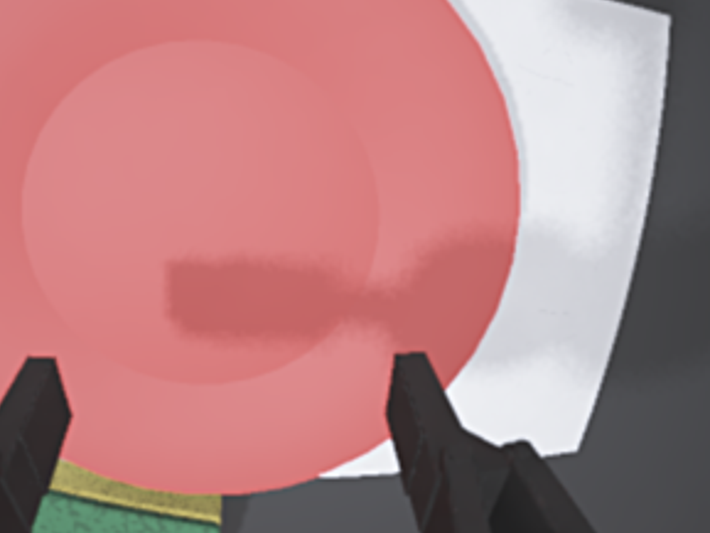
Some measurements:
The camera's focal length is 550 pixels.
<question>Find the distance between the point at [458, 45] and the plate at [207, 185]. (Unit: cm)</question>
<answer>9.4 cm.</answer>
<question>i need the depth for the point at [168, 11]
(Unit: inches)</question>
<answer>5.9 in.</answer>
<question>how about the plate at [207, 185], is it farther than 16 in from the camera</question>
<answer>No.</answer>
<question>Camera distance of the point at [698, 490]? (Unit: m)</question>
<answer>0.315 m.</answer>
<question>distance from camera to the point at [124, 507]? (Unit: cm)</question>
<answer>20.3 cm.</answer>
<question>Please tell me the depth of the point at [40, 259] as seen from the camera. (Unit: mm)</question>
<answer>176 mm.</answer>
